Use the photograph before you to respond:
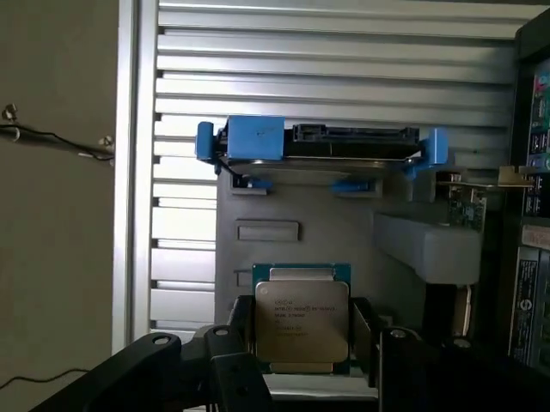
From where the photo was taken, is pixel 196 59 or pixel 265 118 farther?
pixel 196 59

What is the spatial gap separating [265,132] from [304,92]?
177 millimetres

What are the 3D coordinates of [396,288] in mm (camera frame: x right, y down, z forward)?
(111, 72, 306)

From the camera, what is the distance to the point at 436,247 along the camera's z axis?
17.2 cm

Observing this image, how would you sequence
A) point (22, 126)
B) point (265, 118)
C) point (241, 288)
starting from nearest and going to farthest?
point (265, 118) → point (241, 288) → point (22, 126)

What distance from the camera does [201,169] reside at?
0.313 meters

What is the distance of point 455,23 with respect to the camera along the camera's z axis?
303 millimetres

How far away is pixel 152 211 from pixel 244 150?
19.4cm

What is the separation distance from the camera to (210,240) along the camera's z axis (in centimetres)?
31.6

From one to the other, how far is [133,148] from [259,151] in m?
0.209

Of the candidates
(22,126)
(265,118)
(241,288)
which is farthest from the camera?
(22,126)

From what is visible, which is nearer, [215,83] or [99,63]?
[215,83]

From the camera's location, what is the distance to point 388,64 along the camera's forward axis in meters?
0.308

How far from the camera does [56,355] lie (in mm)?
1172

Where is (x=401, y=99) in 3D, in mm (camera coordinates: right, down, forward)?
(117, -102, 309)

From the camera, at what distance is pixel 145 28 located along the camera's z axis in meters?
0.308

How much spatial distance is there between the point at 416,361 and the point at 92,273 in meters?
1.264

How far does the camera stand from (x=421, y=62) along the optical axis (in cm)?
30.7

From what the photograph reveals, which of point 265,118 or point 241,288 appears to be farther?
point 241,288

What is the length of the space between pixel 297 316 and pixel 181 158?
22.2 cm

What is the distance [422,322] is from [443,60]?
9.38 inches

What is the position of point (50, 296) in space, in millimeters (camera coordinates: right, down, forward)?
(-779, 301, 1162)

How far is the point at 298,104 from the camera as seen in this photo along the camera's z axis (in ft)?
1.022
